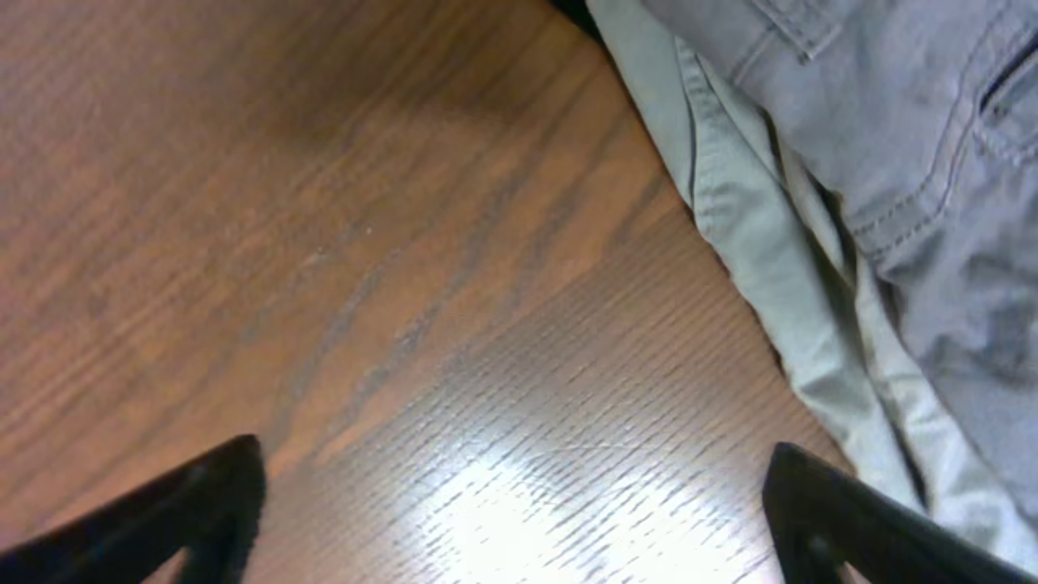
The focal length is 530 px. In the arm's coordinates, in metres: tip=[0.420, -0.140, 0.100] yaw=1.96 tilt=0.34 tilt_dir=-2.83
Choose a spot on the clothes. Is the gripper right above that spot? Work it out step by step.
Clothes: at (844, 146)
Spot straight below the gripper: (507, 354)
Gap right in the image: about 0.088 m
Gap up in the image: about 0.070 m
Image right, in the arm's axes = (cos(yaw), sin(yaw)) = (cos(1.96), sin(1.96)) = (-0.379, 0.925)
Image up, in the arm's axes = (-sin(yaw), cos(yaw)) = (-0.925, -0.379)
Move = gap right * image right + gap up * image up = 0.088 * (-0.379, 0.925) + 0.070 * (-0.925, -0.379) = (-0.098, 0.055) m
New position = tip + move = (0.420, -0.140) + (-0.098, 0.055) = (0.322, -0.085) m
Length of the move = sqrt((-0.098)^2 + 0.055^2) = 0.112 m
Lined up (within 0.02 m)? 0.112 >= 0.02, so no
